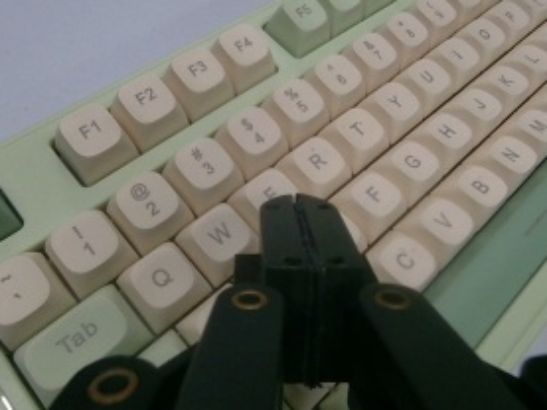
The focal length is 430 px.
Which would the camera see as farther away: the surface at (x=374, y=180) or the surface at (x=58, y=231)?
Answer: The surface at (x=374, y=180)
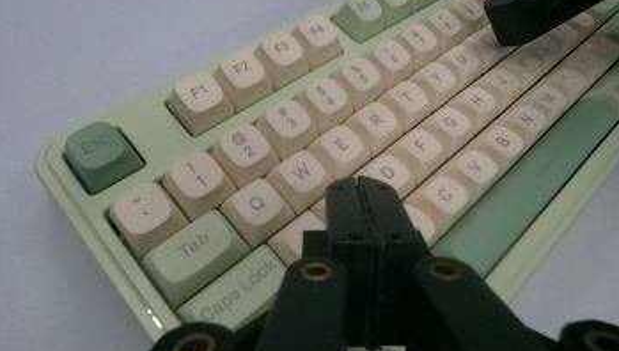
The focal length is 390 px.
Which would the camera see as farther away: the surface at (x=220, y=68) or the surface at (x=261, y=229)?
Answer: The surface at (x=220, y=68)
